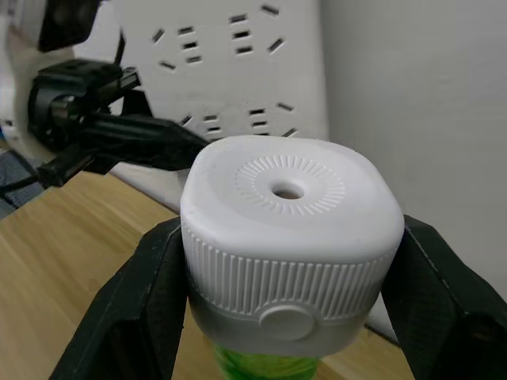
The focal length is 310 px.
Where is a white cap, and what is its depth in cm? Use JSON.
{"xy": [293, 221], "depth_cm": 7.1}
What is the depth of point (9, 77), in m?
0.149
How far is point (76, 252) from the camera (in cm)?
46.5
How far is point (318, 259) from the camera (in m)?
0.065
